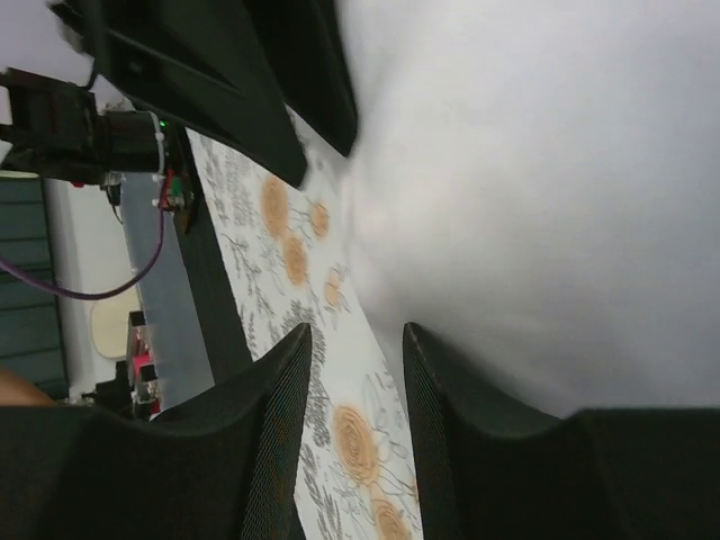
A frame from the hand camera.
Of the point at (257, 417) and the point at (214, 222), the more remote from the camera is the point at (214, 222).
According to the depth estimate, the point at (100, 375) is 82.6 in from the camera.
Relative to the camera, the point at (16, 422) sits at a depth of 1.3 in.
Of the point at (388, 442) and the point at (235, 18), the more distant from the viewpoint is the point at (388, 442).
